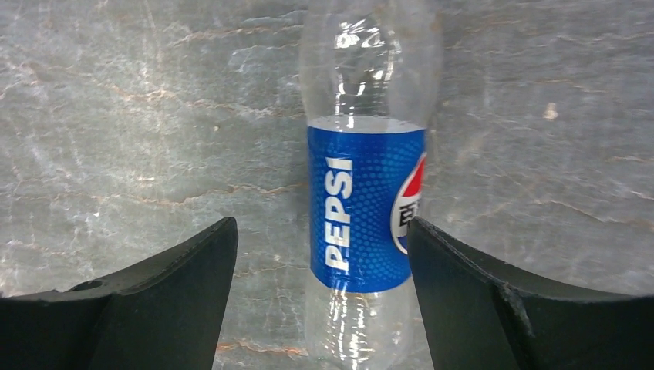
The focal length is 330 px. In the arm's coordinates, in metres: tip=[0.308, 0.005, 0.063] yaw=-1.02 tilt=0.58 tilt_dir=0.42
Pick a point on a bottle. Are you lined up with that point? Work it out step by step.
Bottle: pixel (371, 44)
Going straight down, the gripper lands at: (321, 222)
Offset right in the picture ~ 0.021 m
Offset up in the picture ~ 0.075 m
Picture right, in the arm's axes = (cos(yaw), sin(yaw)) = (cos(-1.02), sin(-1.02)) = (0.523, -0.852)
Picture up, in the arm's axes = (-sin(yaw), cos(yaw)) = (0.852, 0.523)
Move = offset right * picture right + offset up * picture up = 0.021 * (0.523, -0.852) + 0.075 * (0.852, 0.523) = (0.075, 0.021) m
Goal = tip + move = (0.308, 0.005) + (0.075, 0.021) = (0.383, 0.026) m
Length of the move = sqrt(0.075**2 + 0.021**2) = 0.078 m
Lined up (within 0.02 m)? 0.078 >= 0.02, so no
